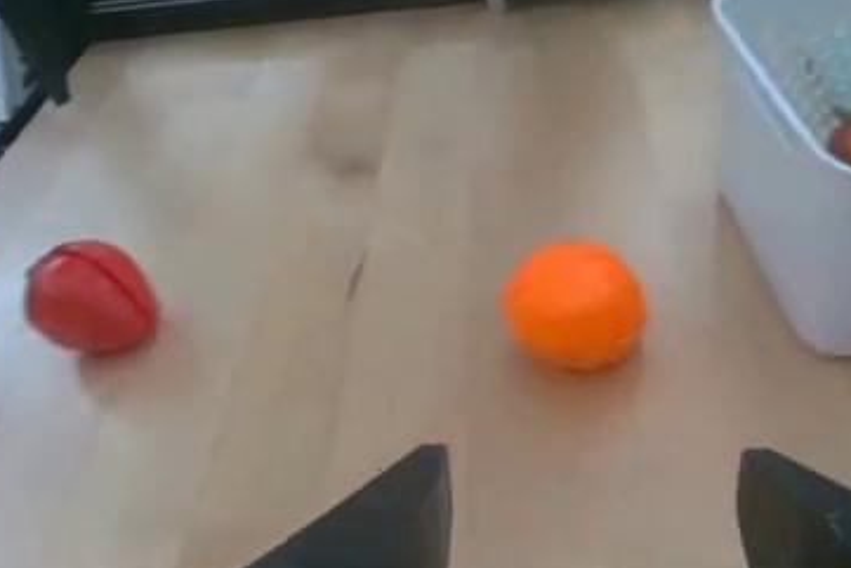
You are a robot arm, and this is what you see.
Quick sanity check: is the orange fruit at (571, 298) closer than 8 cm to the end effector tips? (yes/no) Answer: No.
